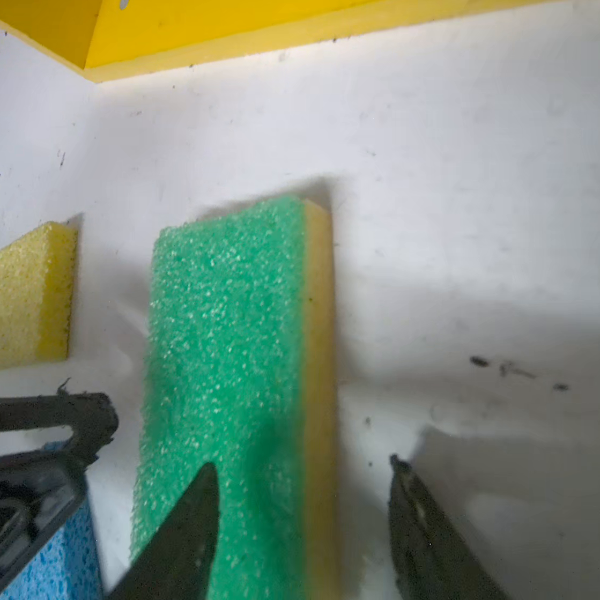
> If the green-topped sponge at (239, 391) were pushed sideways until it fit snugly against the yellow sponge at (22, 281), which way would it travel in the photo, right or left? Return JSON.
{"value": "left"}
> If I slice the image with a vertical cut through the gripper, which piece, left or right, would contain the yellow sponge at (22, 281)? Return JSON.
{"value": "left"}
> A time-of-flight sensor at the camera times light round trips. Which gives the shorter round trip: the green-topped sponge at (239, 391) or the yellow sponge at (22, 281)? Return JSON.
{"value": "the green-topped sponge"}
